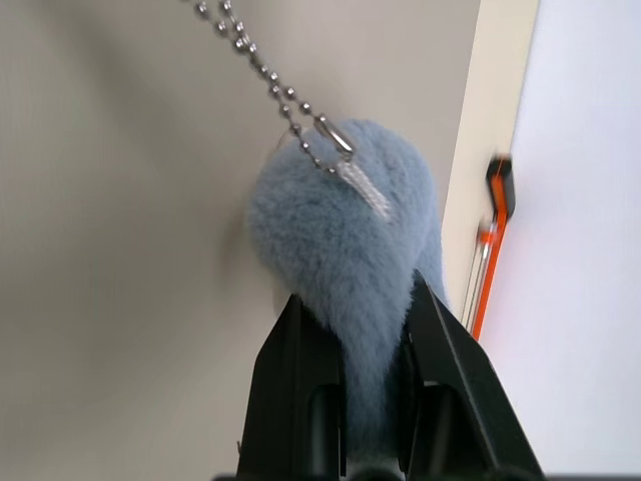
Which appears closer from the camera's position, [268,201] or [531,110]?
[268,201]

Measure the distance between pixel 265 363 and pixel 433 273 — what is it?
4.0 cm

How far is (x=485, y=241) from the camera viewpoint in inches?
18.84

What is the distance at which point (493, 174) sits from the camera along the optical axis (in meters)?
0.430

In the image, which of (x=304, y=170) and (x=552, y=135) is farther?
(x=552, y=135)

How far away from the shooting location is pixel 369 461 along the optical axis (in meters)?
0.064

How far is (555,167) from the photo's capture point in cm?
46.2

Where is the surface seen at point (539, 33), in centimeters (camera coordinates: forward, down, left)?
(44.8, -23.7, -25.7)

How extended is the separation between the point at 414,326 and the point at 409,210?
0.020 meters

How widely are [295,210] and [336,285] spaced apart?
1.4 centimetres

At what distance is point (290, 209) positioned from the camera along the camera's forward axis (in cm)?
6.8

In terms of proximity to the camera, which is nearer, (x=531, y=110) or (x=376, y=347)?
(x=376, y=347)

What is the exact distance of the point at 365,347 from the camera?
2.45 inches

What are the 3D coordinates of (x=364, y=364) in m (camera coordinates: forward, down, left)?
(0.062, 0.019, -0.008)

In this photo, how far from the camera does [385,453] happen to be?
0.064 m

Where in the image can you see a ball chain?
[260, 74]

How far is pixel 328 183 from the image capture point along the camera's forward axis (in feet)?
0.224

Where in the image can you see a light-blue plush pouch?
(340, 221)

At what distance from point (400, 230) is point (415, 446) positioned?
0.115ft
